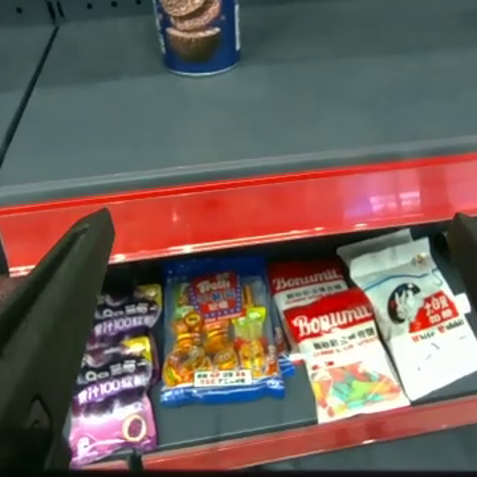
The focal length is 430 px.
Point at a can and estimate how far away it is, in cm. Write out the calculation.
Pixel: (196, 21)
Endpoints: (159, 37), (239, 37)
Size in pixels = 239 − 159 = 80 px
Physical size ≈ 6.2 cm
Distance = focal length × physical size ÷ size in pixels = 430 × 6.2 ÷ 80 = 33.3 cm
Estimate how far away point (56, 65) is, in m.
0.366
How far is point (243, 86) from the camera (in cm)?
32.7
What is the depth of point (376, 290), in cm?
63.8
